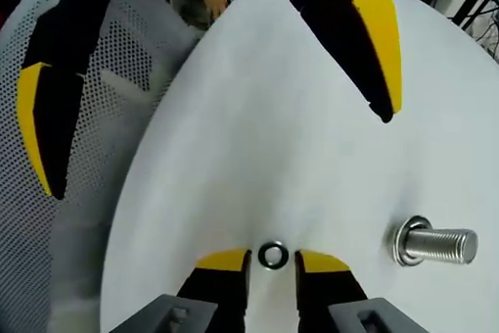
Question: I need the width of the small washer. Tell me briefly.
Answer: It measures about 1.8 centimeters.

Question: From this vantage point, how far off is the small washer? Tell me briefly.
Answer: The small washer sits about 12.3 centimeters away.

Question: Say the depth of the upright bolt. Tell me briefly.
Answer: Its depth is about 7.6 centimeters.

